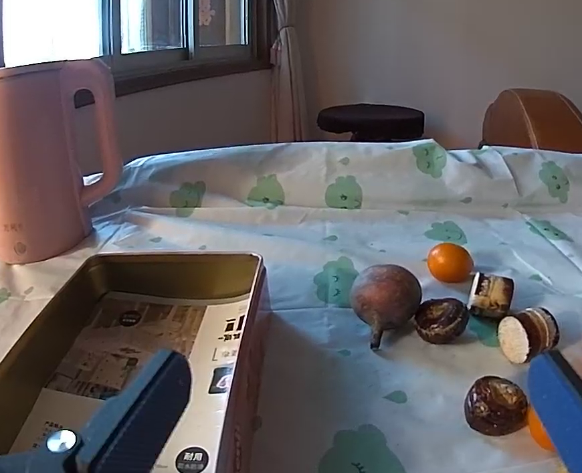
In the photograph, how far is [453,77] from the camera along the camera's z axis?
7.394 ft

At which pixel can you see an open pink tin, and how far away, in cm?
(235, 381), 18.3 cm

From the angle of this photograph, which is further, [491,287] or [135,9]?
[135,9]

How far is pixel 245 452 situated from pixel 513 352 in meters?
0.176

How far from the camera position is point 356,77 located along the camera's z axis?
249.1 cm

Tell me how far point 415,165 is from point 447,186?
0.050m

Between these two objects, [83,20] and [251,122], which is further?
[251,122]

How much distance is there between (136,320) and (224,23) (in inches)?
86.00

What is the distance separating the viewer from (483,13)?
2.010m

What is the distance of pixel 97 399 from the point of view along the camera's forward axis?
226 millimetres

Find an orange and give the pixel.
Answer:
(539, 431)

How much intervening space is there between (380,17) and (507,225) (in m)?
2.325

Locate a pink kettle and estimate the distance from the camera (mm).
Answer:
(41, 161), 383 mm

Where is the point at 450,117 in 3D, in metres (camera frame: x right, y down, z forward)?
(0.987, -0.760, 2.359)

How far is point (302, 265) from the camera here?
36.6cm

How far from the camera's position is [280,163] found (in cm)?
50.2

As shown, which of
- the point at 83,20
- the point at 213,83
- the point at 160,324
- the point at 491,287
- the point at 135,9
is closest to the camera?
the point at 491,287

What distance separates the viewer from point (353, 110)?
2.239m

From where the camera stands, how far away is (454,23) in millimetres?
2112

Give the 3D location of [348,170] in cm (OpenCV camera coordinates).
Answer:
(6.8, -8.0, 48.9)
